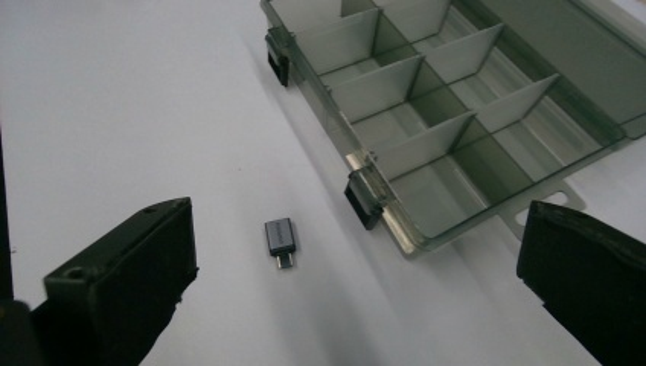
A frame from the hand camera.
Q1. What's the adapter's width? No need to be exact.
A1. roughly 14 mm

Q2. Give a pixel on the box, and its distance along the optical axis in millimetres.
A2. (442, 107), 198 mm

